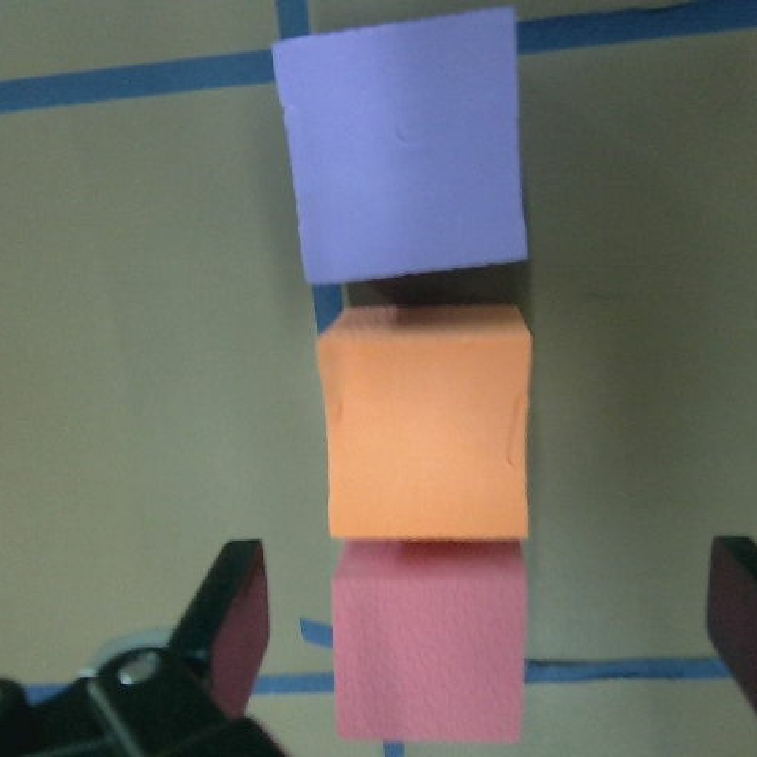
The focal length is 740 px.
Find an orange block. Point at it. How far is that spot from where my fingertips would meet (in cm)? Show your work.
Where the fingertips would meet: at (487, 555), depth ≈ 15.9 cm
Orange block: at (426, 385), depth ≈ 20.4 cm
Ahead = object depth - fingertip depth = 20.4 - 15.9 = 4.5 cm
Right of the fingertips ≈ -1.3 cm
Down from the fingertips ≈ -3.6 cm
Distance = √(ahead² + right² + down²) = √(4.5² + (-1.3)² + (-3.6)²) = 5.9 cm
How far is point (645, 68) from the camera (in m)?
0.23
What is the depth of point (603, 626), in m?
0.28
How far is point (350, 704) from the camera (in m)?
0.22
